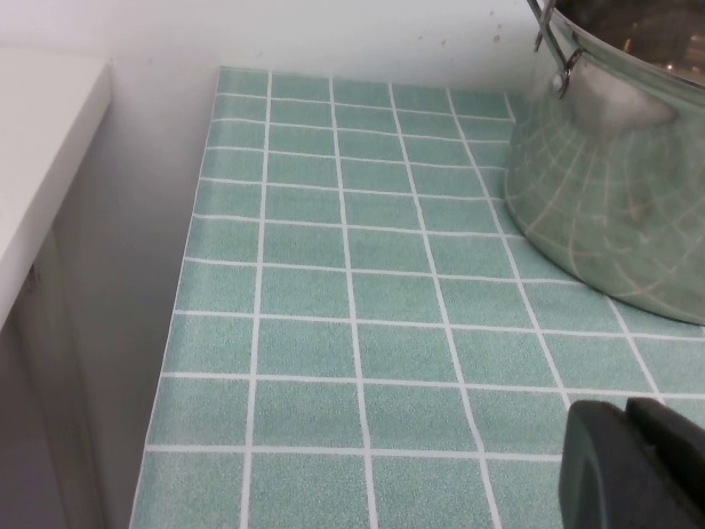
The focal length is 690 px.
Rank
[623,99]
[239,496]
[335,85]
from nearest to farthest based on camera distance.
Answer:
1. [239,496]
2. [623,99]
3. [335,85]

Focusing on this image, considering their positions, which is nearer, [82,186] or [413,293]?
[413,293]

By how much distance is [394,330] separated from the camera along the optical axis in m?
0.35

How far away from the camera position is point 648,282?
37.2 cm

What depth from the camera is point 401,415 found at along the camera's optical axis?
30.9cm

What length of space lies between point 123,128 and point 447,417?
0.40m

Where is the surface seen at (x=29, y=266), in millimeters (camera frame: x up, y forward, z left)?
(-1, 405, 188)

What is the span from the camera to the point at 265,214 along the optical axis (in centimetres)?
41.8

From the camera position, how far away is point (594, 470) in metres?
0.09

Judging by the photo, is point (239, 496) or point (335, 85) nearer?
point (239, 496)

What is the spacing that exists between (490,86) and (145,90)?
0.29m

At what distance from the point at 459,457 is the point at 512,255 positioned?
0.16 m

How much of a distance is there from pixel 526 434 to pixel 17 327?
44.5 cm

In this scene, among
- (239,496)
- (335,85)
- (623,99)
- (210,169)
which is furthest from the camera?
(335,85)

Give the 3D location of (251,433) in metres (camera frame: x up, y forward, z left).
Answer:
(-0.072, 0.292, 0.043)

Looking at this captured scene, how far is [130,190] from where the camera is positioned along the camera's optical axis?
24.11 inches

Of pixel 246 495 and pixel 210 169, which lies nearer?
pixel 246 495

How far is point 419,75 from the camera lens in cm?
58.4

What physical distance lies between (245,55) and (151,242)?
20.2 cm

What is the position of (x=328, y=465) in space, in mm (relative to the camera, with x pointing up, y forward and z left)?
(-83, 284, 10)

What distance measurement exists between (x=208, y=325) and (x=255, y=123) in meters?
0.21

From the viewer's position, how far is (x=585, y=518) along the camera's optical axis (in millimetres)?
99

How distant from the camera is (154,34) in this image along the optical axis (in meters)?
0.53
